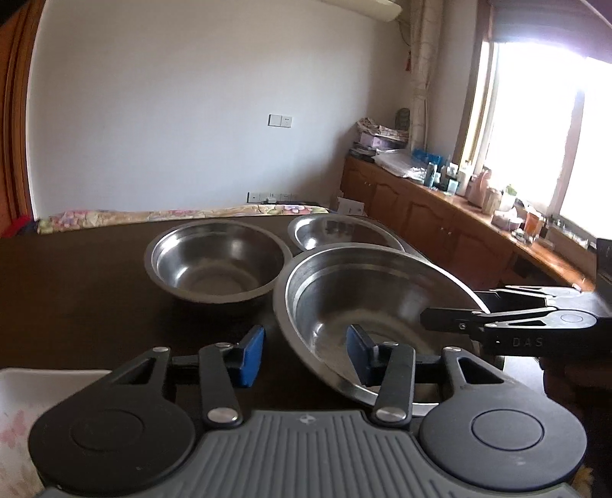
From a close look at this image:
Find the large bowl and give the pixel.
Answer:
[367,307]

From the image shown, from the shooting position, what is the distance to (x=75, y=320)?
0.17m

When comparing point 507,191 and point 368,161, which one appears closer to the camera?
point 507,191

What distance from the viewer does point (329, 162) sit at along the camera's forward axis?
6.554 feet

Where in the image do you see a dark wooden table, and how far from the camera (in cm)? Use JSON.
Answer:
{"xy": [77, 291], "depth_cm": 19.2}

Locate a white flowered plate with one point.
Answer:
(38, 395)

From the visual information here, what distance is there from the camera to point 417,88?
1.51m

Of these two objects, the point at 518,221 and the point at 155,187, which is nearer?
the point at 518,221

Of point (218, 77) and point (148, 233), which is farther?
point (218, 77)

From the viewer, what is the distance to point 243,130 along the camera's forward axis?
169.0 cm

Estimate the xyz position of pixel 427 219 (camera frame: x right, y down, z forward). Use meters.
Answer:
(0.639, -0.238, 1.361)

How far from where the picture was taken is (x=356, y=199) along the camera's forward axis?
1.93 meters

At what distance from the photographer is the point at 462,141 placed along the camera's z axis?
1410mm

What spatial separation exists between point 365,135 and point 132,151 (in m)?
1.59

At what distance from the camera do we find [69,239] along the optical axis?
25.0 cm

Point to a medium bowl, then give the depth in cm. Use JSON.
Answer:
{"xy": [218, 261], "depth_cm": 26.0}

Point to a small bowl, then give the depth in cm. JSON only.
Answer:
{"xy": [344, 230], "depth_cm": 33.1}

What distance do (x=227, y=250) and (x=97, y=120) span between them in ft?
6.11

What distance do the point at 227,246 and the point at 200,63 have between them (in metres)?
1.74

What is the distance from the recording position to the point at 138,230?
11.58 inches

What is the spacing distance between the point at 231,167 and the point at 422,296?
1.82 meters

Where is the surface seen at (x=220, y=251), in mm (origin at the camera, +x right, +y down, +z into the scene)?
(-79, -14, 260)
